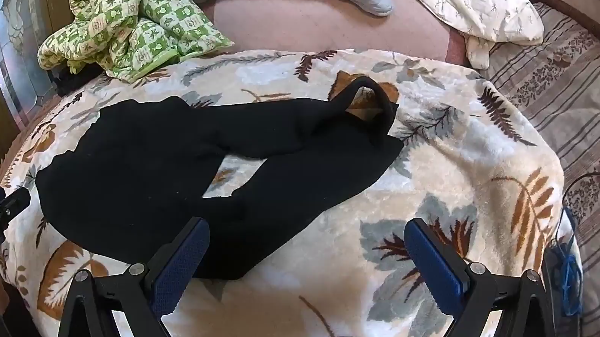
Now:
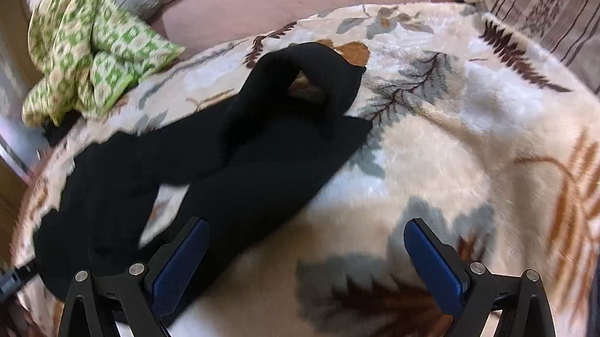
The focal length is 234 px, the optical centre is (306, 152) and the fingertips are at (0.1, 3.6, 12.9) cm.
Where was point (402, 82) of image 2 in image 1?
[421, 120]
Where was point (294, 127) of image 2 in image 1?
[352, 134]
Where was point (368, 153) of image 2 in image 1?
[400, 162]
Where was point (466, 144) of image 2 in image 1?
[461, 168]
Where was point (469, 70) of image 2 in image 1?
[470, 121]
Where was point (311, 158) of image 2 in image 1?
[366, 157]
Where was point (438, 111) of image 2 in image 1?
[446, 145]
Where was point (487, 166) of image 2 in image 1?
[474, 183]
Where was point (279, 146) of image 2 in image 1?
[343, 144]
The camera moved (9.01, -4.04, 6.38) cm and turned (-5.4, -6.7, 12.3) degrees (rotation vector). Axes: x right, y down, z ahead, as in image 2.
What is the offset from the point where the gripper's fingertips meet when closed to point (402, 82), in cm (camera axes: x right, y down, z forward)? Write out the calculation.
Match in image 1: (421, 120)
Lens distortion: too large to triangulate
Depth: about 22.3 cm
Right of the camera: about 10.1 cm
Down from the camera: about -7.4 cm
From the fingertips = (right, down, depth) - fingertips = (10.1, -7.4, 22.3) - (0.1, 3.6, 12.9) = (10.0, -11.0, 9.4) cm
Would the fingertips close on that exact spot? no
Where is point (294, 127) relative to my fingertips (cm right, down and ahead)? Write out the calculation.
Match in image 1: (352, 134)
Lens distortion: small
With the camera's turn undone = (352, 134) rotated by (5.4, 6.7, -12.3) degrees = (374, 98)
Parallax in x = 374 - 294 = 80 px
Pixels from centre = 374 - 306 = 68 px
Depth = (focal length * move right - pixels from centre * move ahead) / parallax = (234 * 9.01 - 68 * 6.38) / 80 = (2108.34 - 433.84) / 80 = 1674.5 / 80 = 20.9 cm
Right of the camera = (x - centre x) * depth / focal length = (294 - 306) * 20.9 / 234 = -1.1 cm
Down from the camera = (y - centre y) * depth / focal length = (127 - 152) * 20.9 / 234 = -2.2 cm
From the fingertips = (right, down, depth) - fingertips = (-1.1, -2.2, 20.9) - (0.1, 3.6, 12.9) = (-1.2, -5.8, 8.0) cm
Would the fingertips close on that exact spot? no
